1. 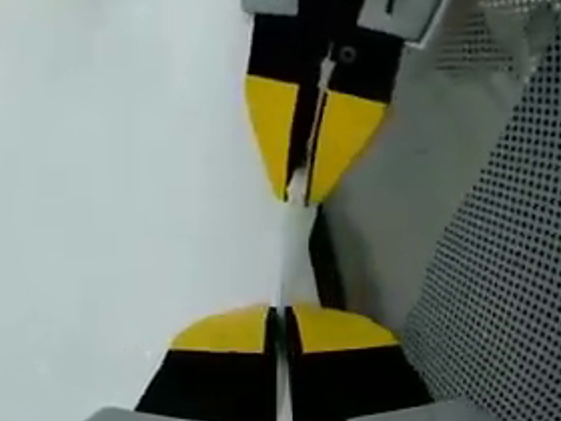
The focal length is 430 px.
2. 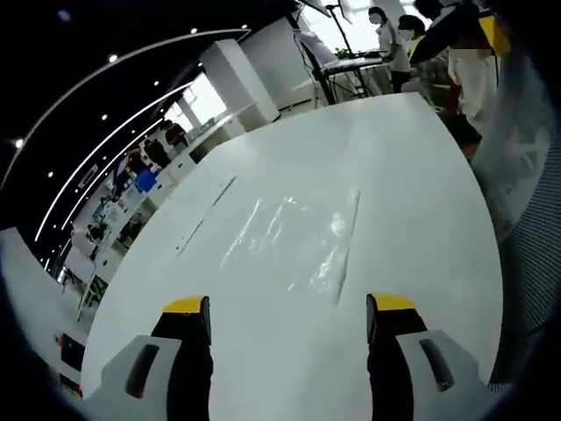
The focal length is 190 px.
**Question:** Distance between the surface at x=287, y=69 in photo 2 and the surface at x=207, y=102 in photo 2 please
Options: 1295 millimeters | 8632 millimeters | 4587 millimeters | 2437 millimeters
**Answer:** 2437 millimeters

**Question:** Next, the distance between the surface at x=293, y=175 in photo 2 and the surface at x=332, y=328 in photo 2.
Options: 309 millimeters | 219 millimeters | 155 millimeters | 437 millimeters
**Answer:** 309 millimeters

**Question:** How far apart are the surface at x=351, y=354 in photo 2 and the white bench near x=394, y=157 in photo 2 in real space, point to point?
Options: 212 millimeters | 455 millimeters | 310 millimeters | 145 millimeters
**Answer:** 310 millimeters

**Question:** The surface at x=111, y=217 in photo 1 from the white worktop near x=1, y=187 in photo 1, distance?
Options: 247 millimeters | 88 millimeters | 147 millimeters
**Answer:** 147 millimeters

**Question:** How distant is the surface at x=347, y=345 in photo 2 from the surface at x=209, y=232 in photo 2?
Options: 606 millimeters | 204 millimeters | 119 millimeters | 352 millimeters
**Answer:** 352 millimeters

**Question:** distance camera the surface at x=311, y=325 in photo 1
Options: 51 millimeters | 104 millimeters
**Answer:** 104 millimeters

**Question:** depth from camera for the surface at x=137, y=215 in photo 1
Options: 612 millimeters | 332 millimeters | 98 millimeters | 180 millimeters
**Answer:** 332 millimeters

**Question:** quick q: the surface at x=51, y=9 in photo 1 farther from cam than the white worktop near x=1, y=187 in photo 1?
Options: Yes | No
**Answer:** Yes

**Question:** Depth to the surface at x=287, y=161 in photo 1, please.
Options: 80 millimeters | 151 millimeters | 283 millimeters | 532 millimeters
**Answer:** 151 millimeters

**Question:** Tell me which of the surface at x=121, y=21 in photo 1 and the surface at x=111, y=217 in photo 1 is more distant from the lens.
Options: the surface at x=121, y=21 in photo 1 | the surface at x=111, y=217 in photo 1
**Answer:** the surface at x=121, y=21 in photo 1

